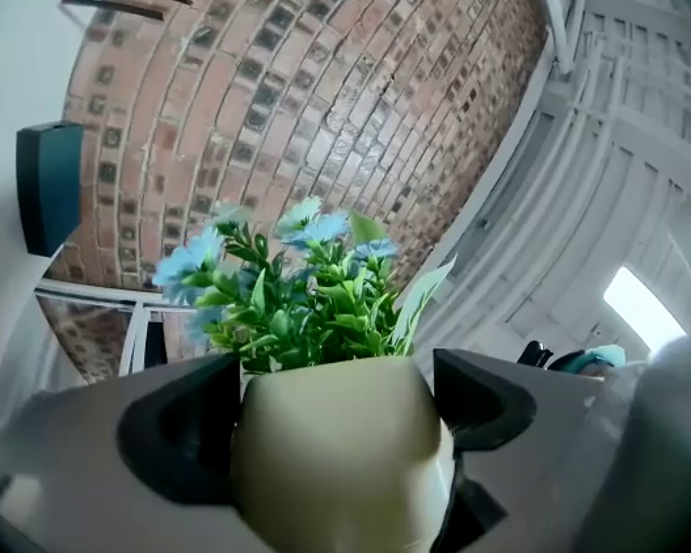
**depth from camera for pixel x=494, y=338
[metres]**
Roughly 1.205 metres.

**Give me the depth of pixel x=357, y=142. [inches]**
Roughly 19.8 inches.

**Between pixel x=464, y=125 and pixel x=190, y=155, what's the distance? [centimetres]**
Roughly 100.6 centimetres.

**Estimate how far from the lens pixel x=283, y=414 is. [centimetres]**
Roughly 6.0 centimetres.

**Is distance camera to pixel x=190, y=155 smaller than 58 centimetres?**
Yes.

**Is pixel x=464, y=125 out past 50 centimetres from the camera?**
Yes.

